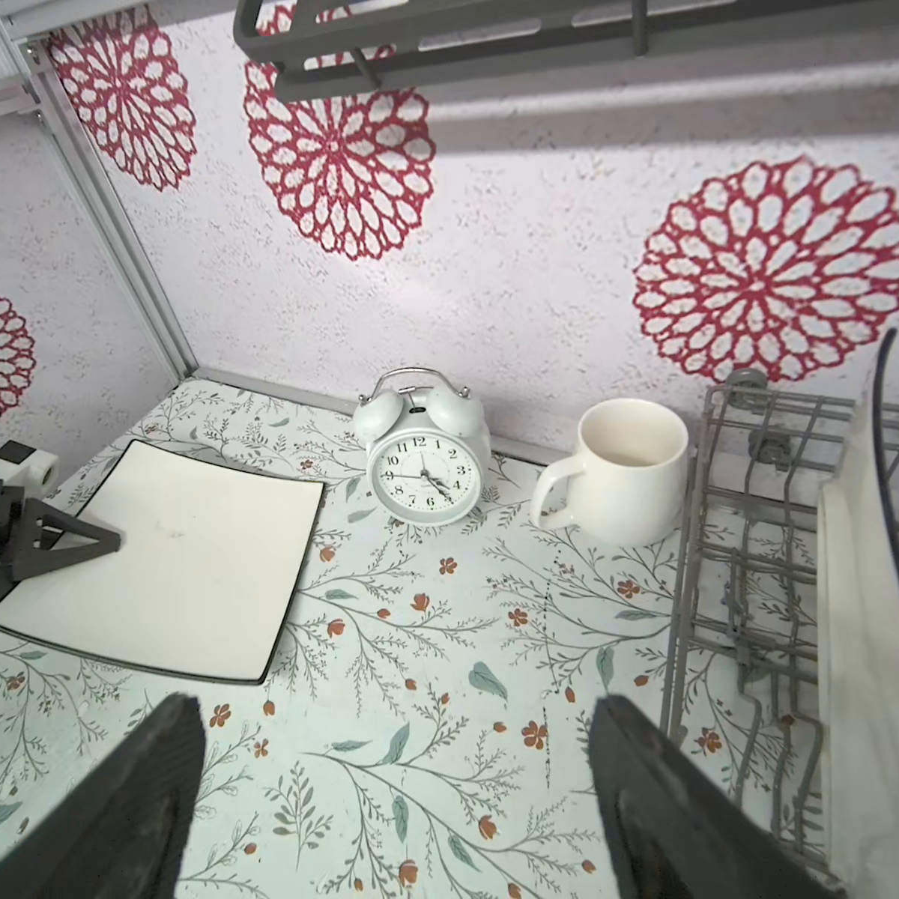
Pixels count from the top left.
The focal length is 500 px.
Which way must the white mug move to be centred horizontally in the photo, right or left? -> left
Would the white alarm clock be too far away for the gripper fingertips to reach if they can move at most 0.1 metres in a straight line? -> yep
